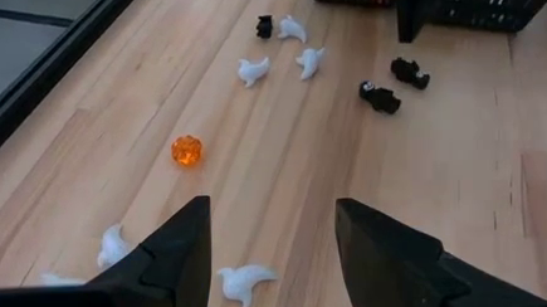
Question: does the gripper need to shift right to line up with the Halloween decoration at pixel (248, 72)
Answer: nope

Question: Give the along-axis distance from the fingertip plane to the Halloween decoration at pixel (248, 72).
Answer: ~10.0 inches

